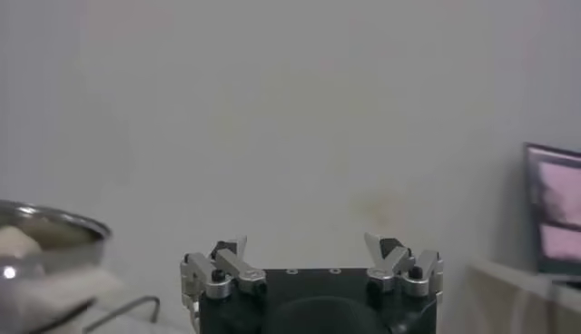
> Along the viewing direction, how far away is the spot at pixel x=217, y=41? Answer in centimetres. Digits only.
63.2
> Report the depth value at the spot at pixel x=524, y=188. Answer in centimetres. Digits only.
58.3
> For this image, determine the depth of the spot at pixel x=349, y=93. Answer in centimetres. Digits only.
60.2
> Give the 3D distance separating the spot at pixel x=499, y=78 and the spot at pixel x=464, y=118. Answer in centimetres. Digits only.
10.5
> How far is the spot at pixel x=374, y=152 from where the picture was taken? Answer in centimetres. Digits only.
58.6
> How far is the spot at pixel x=226, y=213 from me, looking through this camera? Answer in centimetres. Digits only.
58.3
> Quick check: how far is the spot at pixel x=226, y=213 from the spot at pixel x=524, y=188? Answer in centimetres. Digits only.
58.3
> Give an estimate of the distance between the spot at pixel x=217, y=41 and the spot at pixel x=349, y=93. Answer in centimetres. Digits only.
29.8
